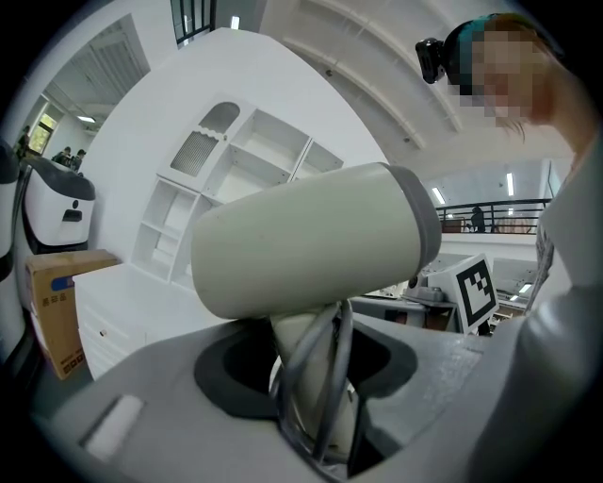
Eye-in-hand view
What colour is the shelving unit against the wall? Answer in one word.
White
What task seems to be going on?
Someone seems to be picking up or placing a hair dryer with a hand-held gripper or robot arm.
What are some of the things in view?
Hair dryer, white shelves, cardboard box, person, black-and-white marker
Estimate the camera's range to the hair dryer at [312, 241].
67 millimeters
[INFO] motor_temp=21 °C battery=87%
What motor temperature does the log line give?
The log line gives a motor temperature of 21 °C.
